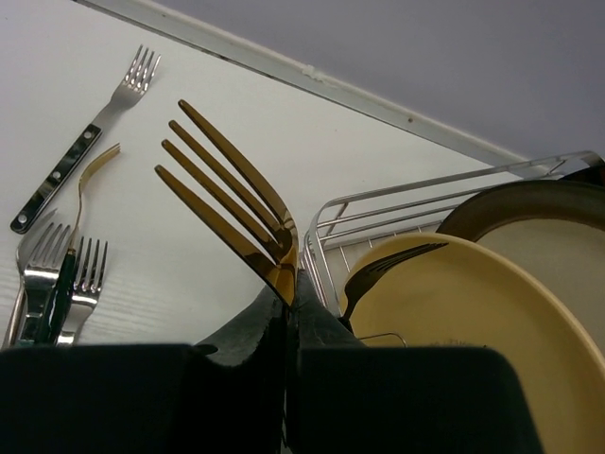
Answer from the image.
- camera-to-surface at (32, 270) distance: 30 cm.
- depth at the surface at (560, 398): 19 cm.
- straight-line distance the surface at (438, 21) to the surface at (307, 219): 24 cm.
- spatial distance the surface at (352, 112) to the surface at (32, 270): 36 cm.
